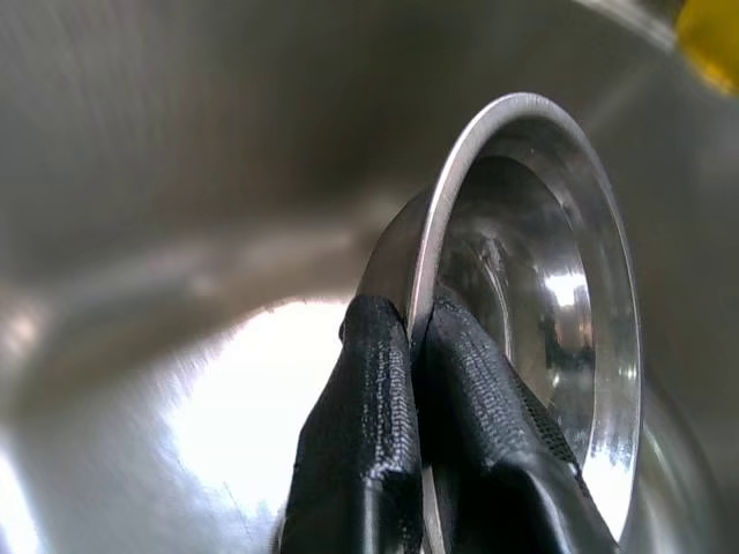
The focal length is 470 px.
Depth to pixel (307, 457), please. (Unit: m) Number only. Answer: 0.062
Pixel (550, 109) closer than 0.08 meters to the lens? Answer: no
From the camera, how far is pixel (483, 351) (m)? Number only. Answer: 0.076
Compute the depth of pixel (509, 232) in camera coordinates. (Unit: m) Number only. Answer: 0.179
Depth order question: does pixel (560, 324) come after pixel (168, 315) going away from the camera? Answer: no
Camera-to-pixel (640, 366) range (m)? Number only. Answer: 0.186
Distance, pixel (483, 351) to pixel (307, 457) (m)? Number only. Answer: 0.032
